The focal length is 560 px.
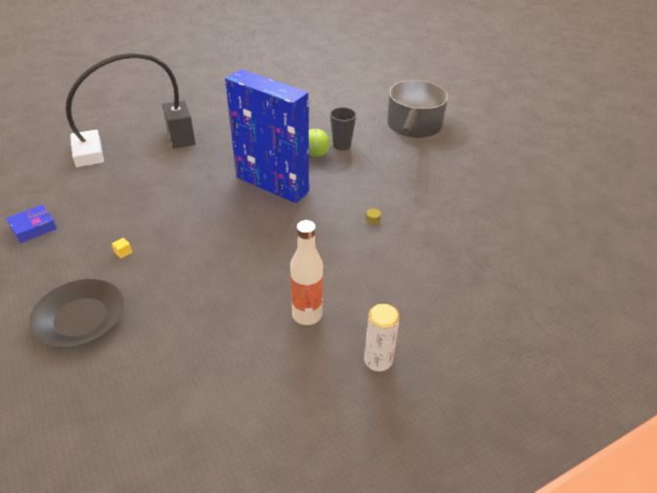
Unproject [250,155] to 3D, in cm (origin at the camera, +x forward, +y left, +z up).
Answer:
(137.8, 18.9, 22.3)

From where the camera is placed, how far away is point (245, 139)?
1355 millimetres

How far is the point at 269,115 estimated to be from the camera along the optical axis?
1.265m

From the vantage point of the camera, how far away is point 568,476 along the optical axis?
0.423m

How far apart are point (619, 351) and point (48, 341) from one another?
1078 millimetres

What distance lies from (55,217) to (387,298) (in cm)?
79.9

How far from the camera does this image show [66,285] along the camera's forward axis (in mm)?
1151

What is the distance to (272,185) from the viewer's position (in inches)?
55.07

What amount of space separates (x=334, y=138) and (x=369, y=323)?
723mm

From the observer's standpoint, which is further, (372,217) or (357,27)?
(357,27)

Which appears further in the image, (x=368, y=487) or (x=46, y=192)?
(x=46, y=192)

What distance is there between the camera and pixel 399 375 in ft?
3.375

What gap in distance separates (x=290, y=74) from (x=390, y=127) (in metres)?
0.450

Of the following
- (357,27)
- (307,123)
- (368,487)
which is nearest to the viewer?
(368,487)

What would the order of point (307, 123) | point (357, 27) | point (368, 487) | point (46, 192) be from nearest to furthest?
point (368, 487) < point (307, 123) < point (46, 192) < point (357, 27)

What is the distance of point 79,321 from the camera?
1.104 m

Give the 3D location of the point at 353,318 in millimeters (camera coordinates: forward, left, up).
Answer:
(1125, -50, -144)

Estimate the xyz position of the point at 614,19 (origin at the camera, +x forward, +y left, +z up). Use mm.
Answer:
(2336, -1204, 957)

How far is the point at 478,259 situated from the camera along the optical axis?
125.5cm

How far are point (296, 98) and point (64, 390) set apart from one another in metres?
0.727

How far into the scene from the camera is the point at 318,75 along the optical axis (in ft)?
6.207

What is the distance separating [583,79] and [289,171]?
1.201 metres
